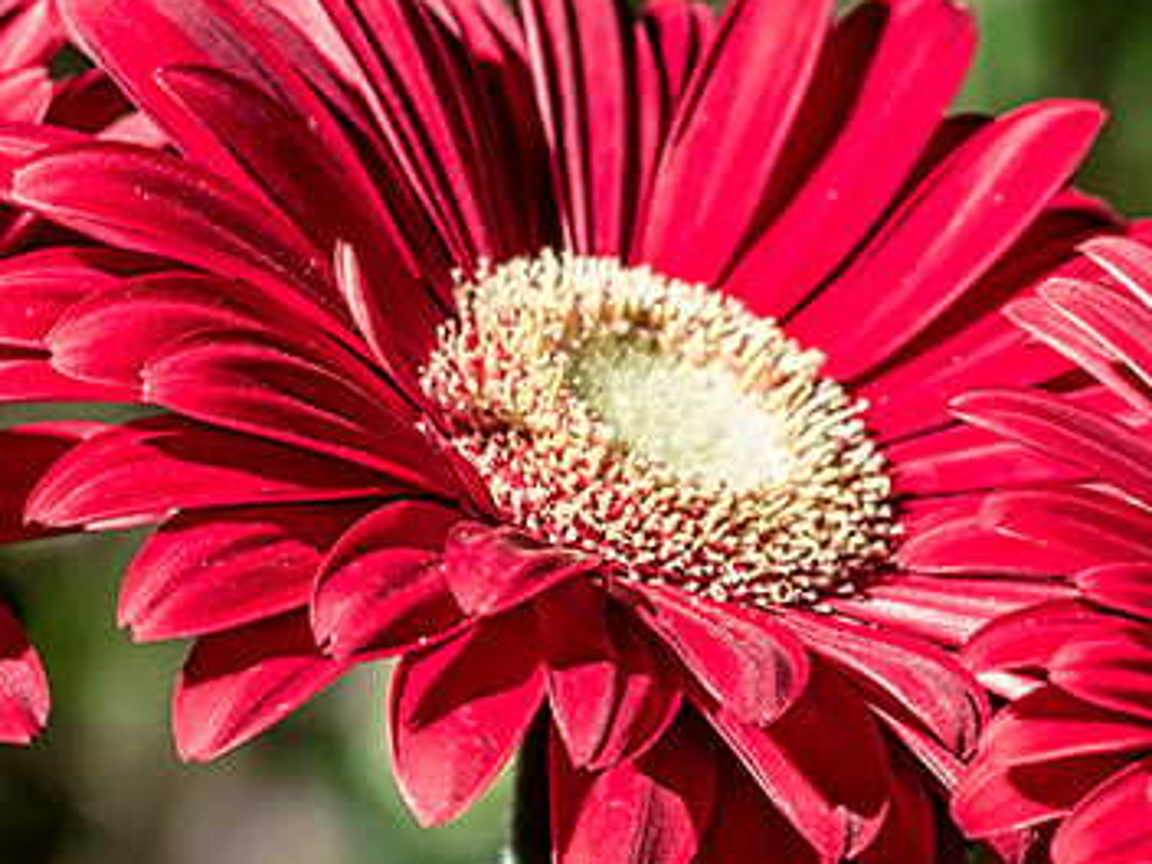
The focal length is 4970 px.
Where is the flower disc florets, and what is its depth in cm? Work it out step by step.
Location: (662, 430)
Edge pixels: (450, 322), (891, 548)
Size in the image = √((891 − 450)² + (548 − 322)²) = 496 px
Real size ≈ 3.7 cm
Distance from the camera = focal length × real size / size in the image = 4970 × 3.7 / 496 = 37.1 cm
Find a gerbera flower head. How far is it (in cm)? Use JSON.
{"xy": [561, 420], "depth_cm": 36.5}
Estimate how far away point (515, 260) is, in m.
0.381
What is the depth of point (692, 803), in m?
0.332
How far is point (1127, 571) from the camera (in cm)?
32.6
